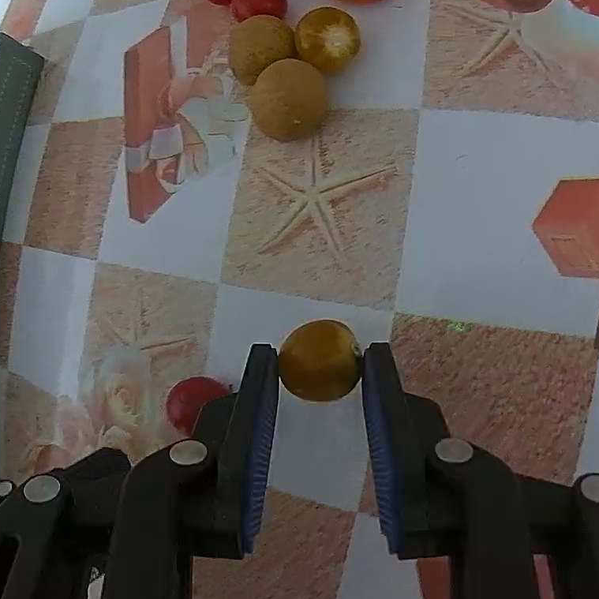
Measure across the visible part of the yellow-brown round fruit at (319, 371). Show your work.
Actual span ≈ 2.2 cm
Edges: (316, 319), (322, 402)
Apparent span = √((322 − 316)² + (402 − 319)²) = 83 px
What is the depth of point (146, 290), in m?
0.180
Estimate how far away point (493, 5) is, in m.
0.150
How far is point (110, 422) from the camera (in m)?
0.177
